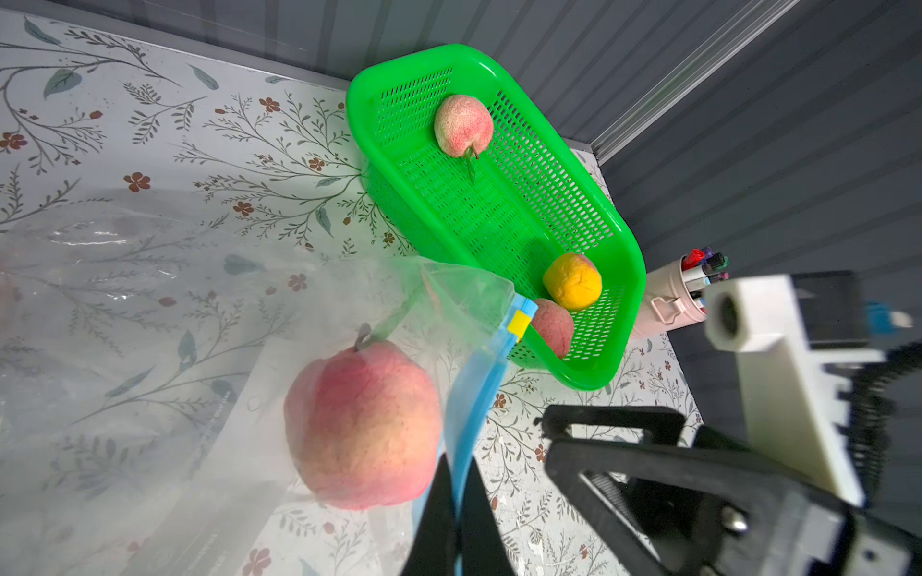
Does the peach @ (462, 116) measure narrower than 4.8cm?
no
The green basket @ (533, 210) is the goal: which vertical direction on screen gets the peach there?
down
